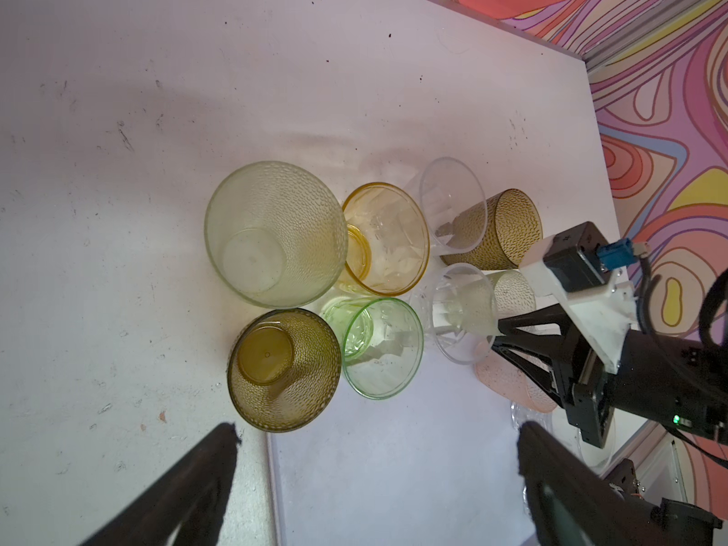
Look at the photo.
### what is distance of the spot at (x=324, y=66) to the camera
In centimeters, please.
Somewhere near 32.3 cm.

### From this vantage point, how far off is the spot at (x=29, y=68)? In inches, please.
Looks like 8.5 in.

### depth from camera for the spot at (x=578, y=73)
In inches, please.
The camera is 23.9 in from the spot at (x=578, y=73).

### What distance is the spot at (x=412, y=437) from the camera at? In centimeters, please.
I'd estimate 33.0 cm.

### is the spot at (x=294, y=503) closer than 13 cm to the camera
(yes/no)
No

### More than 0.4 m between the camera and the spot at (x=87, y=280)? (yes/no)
No

